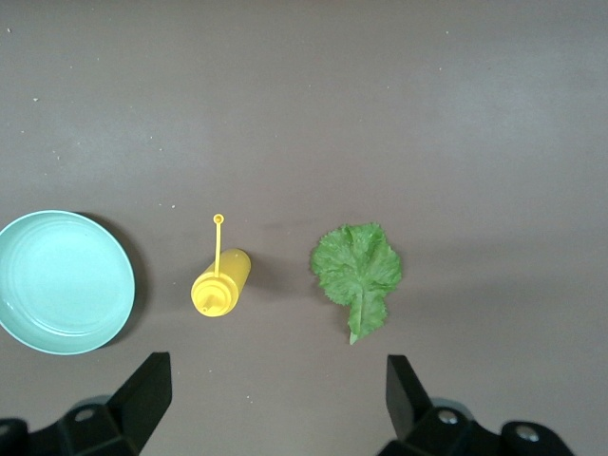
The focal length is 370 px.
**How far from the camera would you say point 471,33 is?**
47.0 centimeters.

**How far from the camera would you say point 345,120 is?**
48.3 centimeters.

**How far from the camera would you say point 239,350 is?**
52.4 centimeters.

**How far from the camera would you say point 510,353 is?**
52.7 centimeters.

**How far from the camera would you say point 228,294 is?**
36.0 centimeters.

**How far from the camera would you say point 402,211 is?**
50.0 centimeters.

